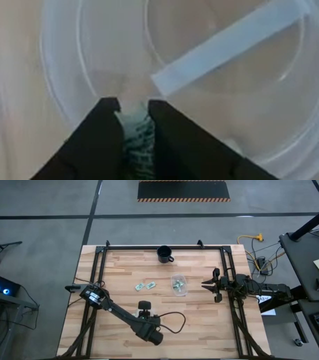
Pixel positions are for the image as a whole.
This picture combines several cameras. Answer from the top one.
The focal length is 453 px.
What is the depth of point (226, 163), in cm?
7.2
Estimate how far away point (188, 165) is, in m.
0.071
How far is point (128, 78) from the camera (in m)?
0.233
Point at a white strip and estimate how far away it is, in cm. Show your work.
Location: (222, 46)
Opposite edges: (158, 88), (298, 1)
Size in the image = sqrt((298 - 158)^2 + (88 - 1)^2) = 165 px
Actual size ≈ 7.6 cm
Depth = focal length * actual size / size in the image = 453 * 7.6 / 165 = 20.9 cm
